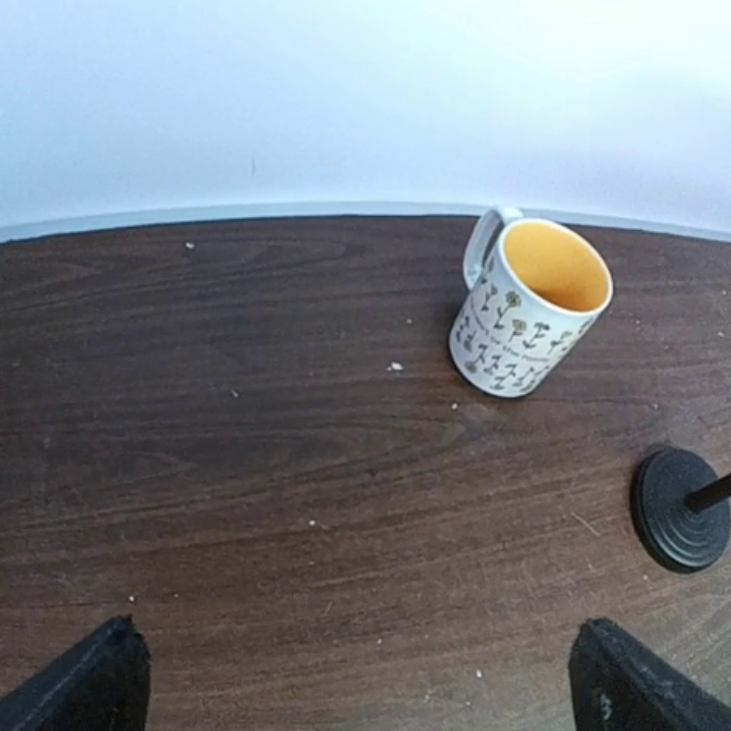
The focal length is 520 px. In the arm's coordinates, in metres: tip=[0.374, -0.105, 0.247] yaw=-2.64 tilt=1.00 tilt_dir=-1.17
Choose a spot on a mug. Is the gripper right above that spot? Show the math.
Mug: pixel (536, 298)
Where the gripper would land: (301, 672)
Offset right in the image: about 0.129 m
Offset up in the image: about 0.208 m
Image right, in the arm's axes = (cos(yaw), sin(yaw)) = (cos(-2.64), sin(-2.64)) = (-0.877, -0.481)
Image up, in the arm's axes = (-sin(yaw), cos(yaw)) = (0.481, -0.877)
Move = offset right * image right + offset up * image up = 0.129 * (-0.877, -0.481) + 0.208 * (0.481, -0.877) = (-0.013, -0.244) m
Target = tip + move = (0.374, -0.105) + (-0.013, -0.244) = (0.361, -0.349) m
Length of the move = sqrt((-0.013)^2 + (-0.244)^2) = 0.244 m
Lined up (within 0.02 m)? 0.244 >= 0.02, so no
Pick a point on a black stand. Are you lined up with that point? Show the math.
Black stand: pixel (680, 509)
Where the gripper would land: (301, 672)
Offset right in the image: about 0.302 m
Offset up in the image: about 0.106 m
Image right, in the arm's axes = (cos(yaw), sin(yaw)) = (cos(-2.64), sin(-2.64)) = (-0.877, -0.481)
Image up, in the arm's axes = (-sin(yaw), cos(yaw)) = (0.481, -0.877)
Move = offset right * image right + offset up * image up = 0.302 * (-0.877, -0.481) + 0.106 * (0.481, -0.877) = (-0.214, -0.238) m
Target = tip + move = (0.374, -0.105) + (-0.214, -0.238) = (0.160, -0.343) m
Length of the move = sqrt((-0.214)^2 + (-0.238)^2) = 0.320 m
Lined up (within 0.02 m)? 0.320 >= 0.02, so no
